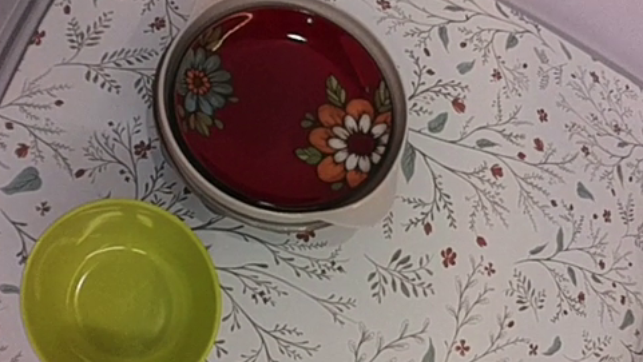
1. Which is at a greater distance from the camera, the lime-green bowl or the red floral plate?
Looks like the red floral plate.
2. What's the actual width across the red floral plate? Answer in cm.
Approximately 17.6 cm.
